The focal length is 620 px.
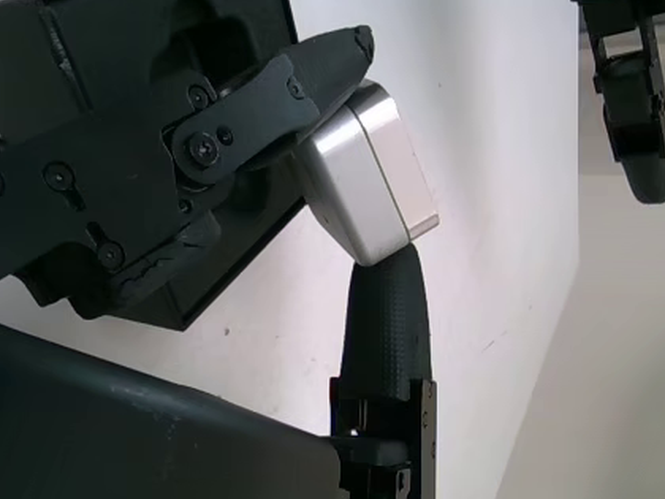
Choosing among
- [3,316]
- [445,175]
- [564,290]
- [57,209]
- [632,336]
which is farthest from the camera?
[632,336]

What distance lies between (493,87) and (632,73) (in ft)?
0.55

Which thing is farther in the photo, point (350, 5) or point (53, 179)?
point (350, 5)

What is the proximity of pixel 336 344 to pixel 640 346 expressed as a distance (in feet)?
3.26

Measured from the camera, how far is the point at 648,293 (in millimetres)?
1216

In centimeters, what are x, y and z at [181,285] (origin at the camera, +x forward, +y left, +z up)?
(16.2, 4.0, -1.0)

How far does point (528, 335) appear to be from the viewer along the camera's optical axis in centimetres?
71.5

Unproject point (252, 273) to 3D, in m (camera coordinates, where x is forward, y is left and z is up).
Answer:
(0.254, 0.033, -0.010)

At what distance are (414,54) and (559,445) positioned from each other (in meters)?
0.86

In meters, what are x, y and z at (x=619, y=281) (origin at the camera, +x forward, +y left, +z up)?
(1.256, -0.562, -0.064)

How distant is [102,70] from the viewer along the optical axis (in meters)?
0.13

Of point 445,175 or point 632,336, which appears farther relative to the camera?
point 632,336

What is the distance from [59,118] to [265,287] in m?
0.14

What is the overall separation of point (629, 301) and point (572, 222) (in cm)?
44.9

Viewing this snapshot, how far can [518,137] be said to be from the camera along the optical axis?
57.8cm

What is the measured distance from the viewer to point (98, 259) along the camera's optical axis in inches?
3.19

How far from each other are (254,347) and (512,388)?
19.47 inches

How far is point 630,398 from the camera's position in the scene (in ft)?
3.53

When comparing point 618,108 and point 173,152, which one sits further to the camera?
point 618,108

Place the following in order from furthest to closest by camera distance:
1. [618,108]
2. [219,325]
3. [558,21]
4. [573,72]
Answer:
[573,72], [558,21], [618,108], [219,325]

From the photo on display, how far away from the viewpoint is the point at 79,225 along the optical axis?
0.259 feet

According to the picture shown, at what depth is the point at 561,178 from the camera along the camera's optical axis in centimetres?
76.5

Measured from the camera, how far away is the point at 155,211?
0.09 meters
